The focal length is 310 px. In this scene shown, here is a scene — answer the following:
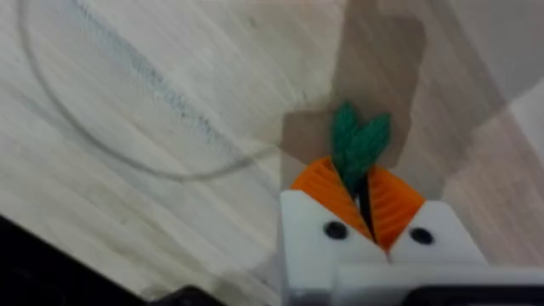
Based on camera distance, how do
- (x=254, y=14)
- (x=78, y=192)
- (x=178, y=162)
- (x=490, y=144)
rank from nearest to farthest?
(x=254, y=14)
(x=490, y=144)
(x=178, y=162)
(x=78, y=192)

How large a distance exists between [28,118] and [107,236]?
0.121 m

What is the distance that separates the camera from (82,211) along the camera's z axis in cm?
26.6

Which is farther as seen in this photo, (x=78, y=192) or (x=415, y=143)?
(x=78, y=192)

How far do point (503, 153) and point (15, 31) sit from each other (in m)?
0.298

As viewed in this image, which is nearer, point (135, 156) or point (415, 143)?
point (415, 143)

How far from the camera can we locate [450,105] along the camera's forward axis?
0.173 meters

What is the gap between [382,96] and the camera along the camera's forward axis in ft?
0.575

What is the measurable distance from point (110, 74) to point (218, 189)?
0.104m

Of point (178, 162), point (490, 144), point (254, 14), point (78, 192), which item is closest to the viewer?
point (254, 14)

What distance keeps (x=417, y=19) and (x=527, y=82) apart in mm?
69

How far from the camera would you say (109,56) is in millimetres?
183

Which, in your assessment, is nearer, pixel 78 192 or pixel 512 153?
pixel 512 153

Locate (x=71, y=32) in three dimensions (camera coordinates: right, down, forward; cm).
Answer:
(-11.4, -7.1, 17.8)

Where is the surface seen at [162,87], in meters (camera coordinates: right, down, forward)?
(-0.066, -0.042, 0.190)

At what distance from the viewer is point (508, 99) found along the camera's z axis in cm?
16.7

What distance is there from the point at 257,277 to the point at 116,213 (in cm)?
13.6

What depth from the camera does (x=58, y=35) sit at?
0.180 m

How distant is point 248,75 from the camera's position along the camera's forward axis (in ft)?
0.585

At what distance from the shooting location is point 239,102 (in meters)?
0.189

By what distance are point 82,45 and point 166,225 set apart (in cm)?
14.9

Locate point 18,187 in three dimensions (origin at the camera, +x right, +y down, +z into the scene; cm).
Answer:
(-21.1, 2.6, 25.9)

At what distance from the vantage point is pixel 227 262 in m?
0.279
